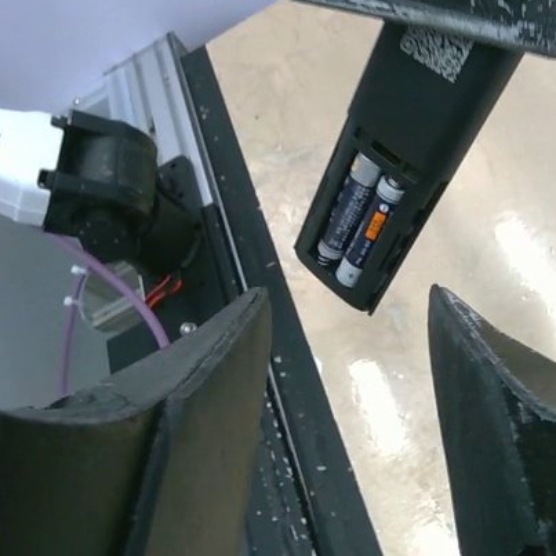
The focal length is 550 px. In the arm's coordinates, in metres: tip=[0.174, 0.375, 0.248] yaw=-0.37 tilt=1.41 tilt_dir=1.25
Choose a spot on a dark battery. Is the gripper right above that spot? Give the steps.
Dark battery: pixel (388, 193)
Spot straight below the gripper: (475, 438)
Offset right in the picture ≈ 0.013 m (measured parallel to the ground, though from here the point appears left of the landing spot)
Offset up in the picture ≈ 0.034 m
Picture right, in the arm's axes = (cos(yaw), sin(yaw)) = (cos(-0.37), sin(-0.37)) = (0.932, -0.362)
Picture up, in the arm's axes = (-sin(yaw), cos(yaw)) = (0.362, 0.932)
Move = offset right × picture right + offset up × picture up = 0.013 × (0.932, -0.362) + 0.034 × (0.362, 0.932) = (0.024, 0.027) m
Goal = tip + move = (0.174, 0.375) + (0.024, 0.027) = (0.198, 0.402) m
Length of the move = √(0.024² + 0.027²) = 0.036 m
Lined up (within 0.02 m)? 0.036 ≥ 0.02, so no
